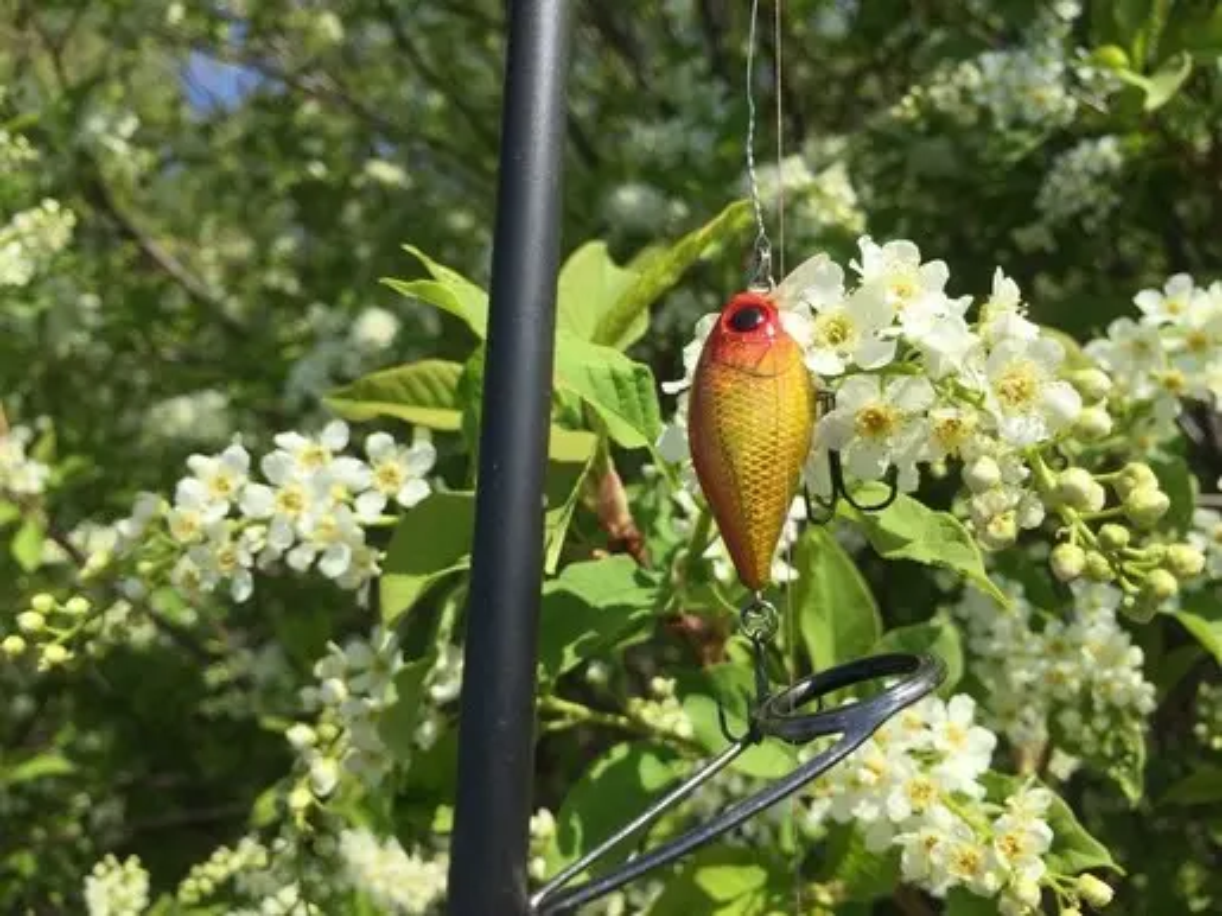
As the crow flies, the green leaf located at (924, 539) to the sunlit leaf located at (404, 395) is 11.4 centimetres.
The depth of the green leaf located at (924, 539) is 31.1 centimetres.
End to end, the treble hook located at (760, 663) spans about 1.8 centimetres.
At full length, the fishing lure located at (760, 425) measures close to 3.7 centimetres.
